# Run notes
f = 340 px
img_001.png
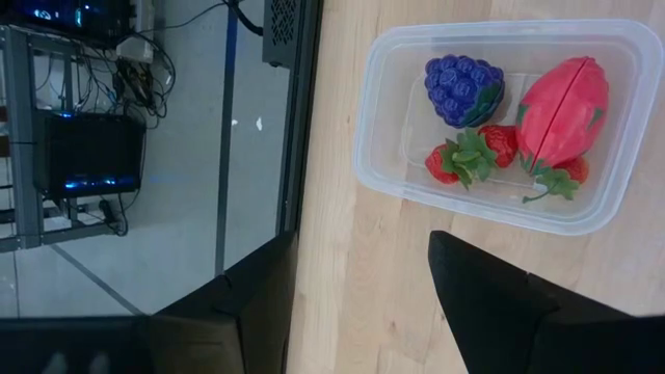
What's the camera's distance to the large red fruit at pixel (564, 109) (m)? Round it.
It's 0.2 m away.
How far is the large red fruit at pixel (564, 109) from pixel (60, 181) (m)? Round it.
They're about 2.4 m apart.
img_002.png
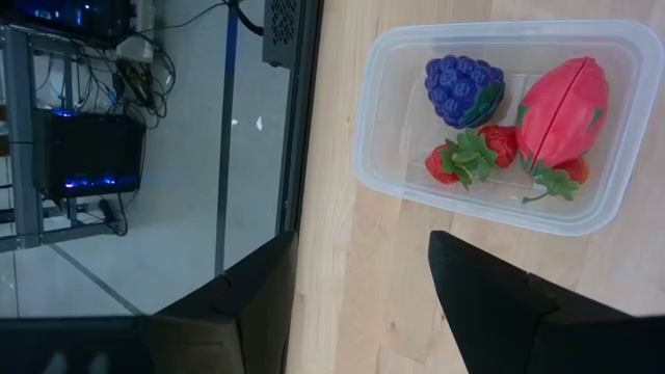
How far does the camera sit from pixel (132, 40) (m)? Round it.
Its depth is about 1.8 m.
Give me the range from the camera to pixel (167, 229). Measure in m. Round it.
I'd say 2.1 m.
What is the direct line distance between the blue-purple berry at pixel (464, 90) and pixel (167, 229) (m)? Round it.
Around 2.2 m, point to point.
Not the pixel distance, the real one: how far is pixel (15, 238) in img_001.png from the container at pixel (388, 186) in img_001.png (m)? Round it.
Around 2.6 m.
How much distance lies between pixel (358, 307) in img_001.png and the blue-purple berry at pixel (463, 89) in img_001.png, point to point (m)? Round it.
Close to 0.2 m.
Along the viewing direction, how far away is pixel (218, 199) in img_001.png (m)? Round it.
Around 1.8 m.
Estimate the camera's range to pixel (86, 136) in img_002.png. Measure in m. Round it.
Estimated at 2.0 m.
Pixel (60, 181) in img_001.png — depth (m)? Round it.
Looks like 1.9 m.
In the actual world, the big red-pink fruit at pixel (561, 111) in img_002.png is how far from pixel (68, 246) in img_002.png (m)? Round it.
Somewhere around 3.9 m.
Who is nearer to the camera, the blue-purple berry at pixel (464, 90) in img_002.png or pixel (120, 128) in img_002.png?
Looks like the blue-purple berry at pixel (464, 90) in img_002.png.
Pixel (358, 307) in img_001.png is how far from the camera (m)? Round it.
Estimated at 0.3 m.
